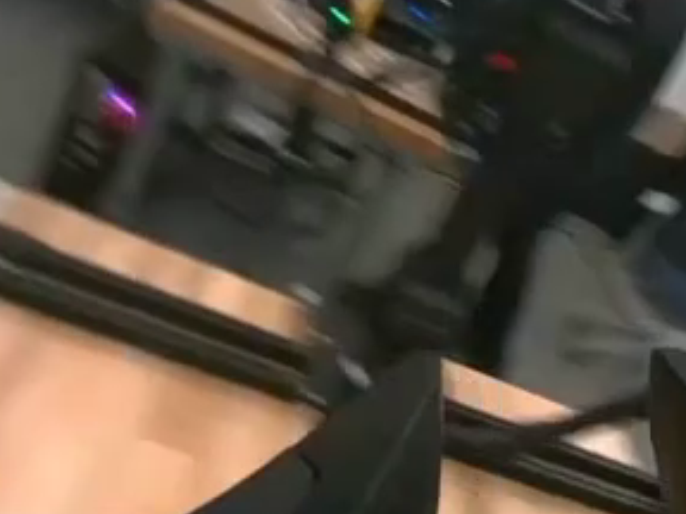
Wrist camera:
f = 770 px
depth to the point at column 317, row 210 - 3.0 meters
estimated 3D distance, the point at column 72, row 167 to the point at column 537, row 348 - 1.8 meters
distance from the point at column 277, row 270 to the point at column 232, row 415 - 1.9 meters
